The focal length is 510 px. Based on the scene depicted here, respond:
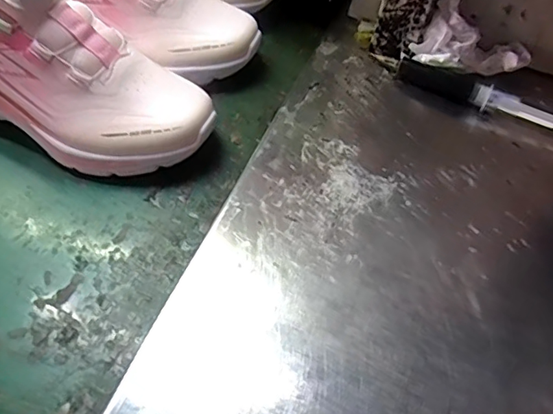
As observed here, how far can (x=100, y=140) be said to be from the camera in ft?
1.182

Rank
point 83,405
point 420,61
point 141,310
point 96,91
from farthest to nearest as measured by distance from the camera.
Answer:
point 420,61 → point 96,91 → point 141,310 → point 83,405

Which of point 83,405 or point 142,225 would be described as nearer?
point 83,405

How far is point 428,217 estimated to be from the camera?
0.352 m

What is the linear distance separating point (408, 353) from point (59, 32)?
30.3cm

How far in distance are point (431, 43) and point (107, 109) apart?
0.273 m

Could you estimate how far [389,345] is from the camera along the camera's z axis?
0.966ft

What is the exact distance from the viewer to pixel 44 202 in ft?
1.196

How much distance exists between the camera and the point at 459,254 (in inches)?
13.25

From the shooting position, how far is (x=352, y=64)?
0.445 meters

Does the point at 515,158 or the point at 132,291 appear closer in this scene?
the point at 132,291

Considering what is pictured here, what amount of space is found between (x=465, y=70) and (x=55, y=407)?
15.62 inches

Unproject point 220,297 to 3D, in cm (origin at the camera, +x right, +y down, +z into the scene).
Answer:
(-3.2, 5.2, 30.2)

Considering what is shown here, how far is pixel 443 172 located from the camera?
1.243 ft

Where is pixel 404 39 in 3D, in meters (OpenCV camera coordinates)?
(0.112, -0.147, 0.442)

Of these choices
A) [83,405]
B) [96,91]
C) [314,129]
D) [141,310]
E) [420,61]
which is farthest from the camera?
[420,61]

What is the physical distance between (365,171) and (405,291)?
9.5cm

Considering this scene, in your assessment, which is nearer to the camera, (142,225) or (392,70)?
(142,225)

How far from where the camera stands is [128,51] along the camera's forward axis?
37.0 cm

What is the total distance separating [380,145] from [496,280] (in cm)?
12.5

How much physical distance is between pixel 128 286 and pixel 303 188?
0.433 feet

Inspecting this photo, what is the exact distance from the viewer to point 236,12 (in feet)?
1.465

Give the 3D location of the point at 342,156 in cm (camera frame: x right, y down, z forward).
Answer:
(4.9, -3.8, 37.6)
